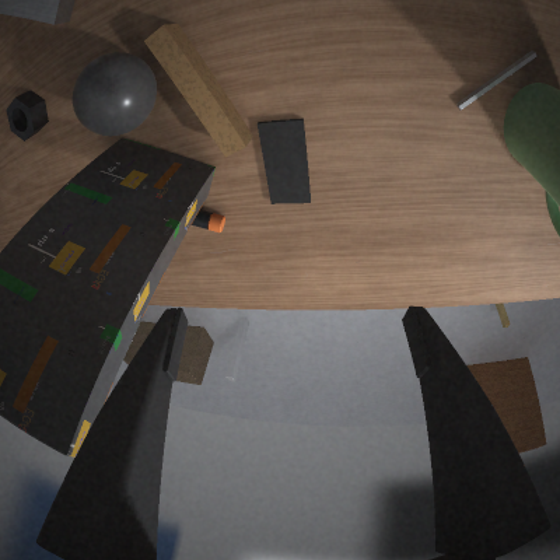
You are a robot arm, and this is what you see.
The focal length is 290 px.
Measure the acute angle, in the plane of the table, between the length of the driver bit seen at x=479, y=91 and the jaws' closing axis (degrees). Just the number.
48

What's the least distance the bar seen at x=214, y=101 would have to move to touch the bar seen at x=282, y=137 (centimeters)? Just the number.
0.5

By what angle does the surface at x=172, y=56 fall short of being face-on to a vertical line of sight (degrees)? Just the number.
0

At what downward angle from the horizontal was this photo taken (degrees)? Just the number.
41

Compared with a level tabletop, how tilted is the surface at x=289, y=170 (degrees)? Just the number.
0

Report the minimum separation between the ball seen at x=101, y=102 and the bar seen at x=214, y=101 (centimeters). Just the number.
0.8

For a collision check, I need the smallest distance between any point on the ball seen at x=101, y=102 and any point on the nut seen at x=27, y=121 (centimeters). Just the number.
7.7

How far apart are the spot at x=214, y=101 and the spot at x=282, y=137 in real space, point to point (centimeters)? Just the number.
5.1

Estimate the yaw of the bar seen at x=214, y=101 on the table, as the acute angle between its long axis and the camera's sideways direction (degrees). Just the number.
62

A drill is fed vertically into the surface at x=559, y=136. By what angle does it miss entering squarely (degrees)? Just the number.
90

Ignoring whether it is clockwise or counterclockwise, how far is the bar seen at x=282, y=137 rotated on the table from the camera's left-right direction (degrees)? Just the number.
83

